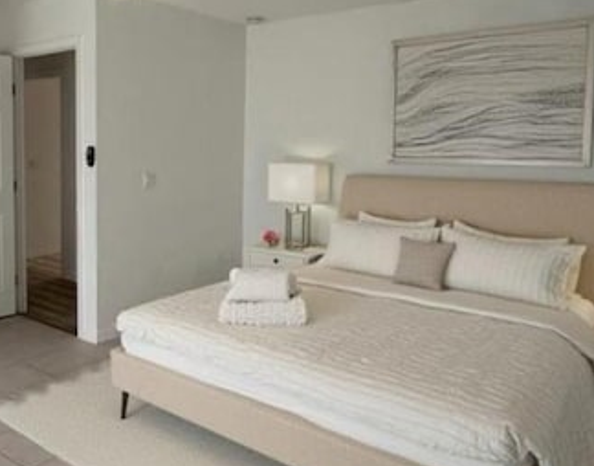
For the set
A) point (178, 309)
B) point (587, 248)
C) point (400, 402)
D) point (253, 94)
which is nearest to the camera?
point (400, 402)

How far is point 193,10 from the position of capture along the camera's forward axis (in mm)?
4830

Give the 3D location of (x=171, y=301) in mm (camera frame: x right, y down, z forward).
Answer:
(-684, 371, 3235)

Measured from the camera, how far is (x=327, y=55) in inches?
195

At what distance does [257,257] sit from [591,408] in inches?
114

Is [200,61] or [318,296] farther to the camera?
[200,61]

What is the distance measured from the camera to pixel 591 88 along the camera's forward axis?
388cm

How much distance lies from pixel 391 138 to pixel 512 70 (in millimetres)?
942

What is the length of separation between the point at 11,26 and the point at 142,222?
6.29 feet

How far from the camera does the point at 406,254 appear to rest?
377 cm

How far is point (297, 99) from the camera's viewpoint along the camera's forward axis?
17.0 ft

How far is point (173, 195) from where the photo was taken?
192 inches

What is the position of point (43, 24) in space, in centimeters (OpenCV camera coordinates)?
(-193, -158, 451)

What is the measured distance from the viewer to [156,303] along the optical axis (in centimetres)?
321

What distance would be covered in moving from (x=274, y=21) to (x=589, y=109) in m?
2.59

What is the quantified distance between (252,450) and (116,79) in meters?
2.80

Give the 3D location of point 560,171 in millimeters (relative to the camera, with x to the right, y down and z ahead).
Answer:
(1653, -388, 4049)

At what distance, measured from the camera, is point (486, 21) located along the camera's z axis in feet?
13.8

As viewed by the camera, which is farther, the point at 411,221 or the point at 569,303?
the point at 411,221

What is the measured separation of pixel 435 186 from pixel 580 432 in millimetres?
2241

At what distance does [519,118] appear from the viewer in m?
4.12

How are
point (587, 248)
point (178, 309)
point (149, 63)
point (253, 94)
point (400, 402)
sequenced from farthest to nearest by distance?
point (253, 94)
point (149, 63)
point (587, 248)
point (178, 309)
point (400, 402)
